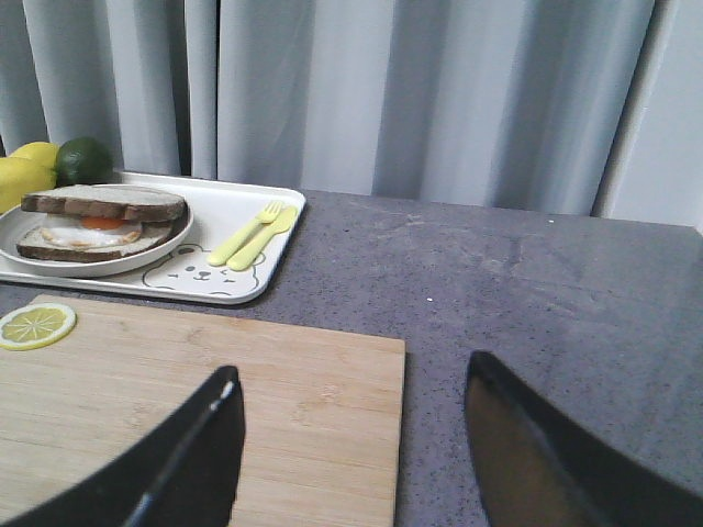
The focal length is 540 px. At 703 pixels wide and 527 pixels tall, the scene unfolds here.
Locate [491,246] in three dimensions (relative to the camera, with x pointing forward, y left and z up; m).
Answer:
(0.650, -0.172, 0.005)

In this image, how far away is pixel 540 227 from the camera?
70.2 cm

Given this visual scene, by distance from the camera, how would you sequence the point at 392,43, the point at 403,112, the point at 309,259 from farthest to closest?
the point at 403,112, the point at 392,43, the point at 309,259

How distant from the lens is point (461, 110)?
2.340 feet

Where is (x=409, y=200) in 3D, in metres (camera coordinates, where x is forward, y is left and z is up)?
(0.761, -0.086, 0.071)

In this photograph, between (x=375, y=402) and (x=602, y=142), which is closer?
(x=375, y=402)

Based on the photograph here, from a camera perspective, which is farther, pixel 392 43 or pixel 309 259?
pixel 392 43

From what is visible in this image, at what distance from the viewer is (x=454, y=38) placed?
26.61 inches

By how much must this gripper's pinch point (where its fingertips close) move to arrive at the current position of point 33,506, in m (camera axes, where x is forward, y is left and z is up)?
(0.193, 0.182, -0.114)

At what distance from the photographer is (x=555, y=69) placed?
0.686 metres

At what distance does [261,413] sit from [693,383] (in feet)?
1.166

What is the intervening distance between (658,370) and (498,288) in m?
0.161

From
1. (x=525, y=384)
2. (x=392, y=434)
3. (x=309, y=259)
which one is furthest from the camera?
(x=309, y=259)

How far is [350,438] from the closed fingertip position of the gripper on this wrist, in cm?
26.3

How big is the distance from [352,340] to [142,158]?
0.500 meters

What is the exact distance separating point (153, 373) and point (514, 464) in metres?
0.368

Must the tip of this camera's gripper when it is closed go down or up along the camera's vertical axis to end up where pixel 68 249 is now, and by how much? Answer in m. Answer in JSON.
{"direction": "up", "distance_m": 0.033}

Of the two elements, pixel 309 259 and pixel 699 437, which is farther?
pixel 309 259

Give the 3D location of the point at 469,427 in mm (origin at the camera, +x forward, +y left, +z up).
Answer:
(111, -25, -36)

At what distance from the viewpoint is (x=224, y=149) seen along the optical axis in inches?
30.15

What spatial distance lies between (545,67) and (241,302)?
0.476m

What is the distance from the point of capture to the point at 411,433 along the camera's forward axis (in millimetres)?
390

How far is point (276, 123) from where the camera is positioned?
2.530 feet

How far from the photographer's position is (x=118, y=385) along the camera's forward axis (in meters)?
0.394

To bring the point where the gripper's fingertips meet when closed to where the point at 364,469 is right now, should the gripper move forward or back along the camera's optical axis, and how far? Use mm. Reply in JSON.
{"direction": "forward", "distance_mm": 226}

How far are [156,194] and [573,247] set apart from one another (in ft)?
1.635

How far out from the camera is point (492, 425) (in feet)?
0.313
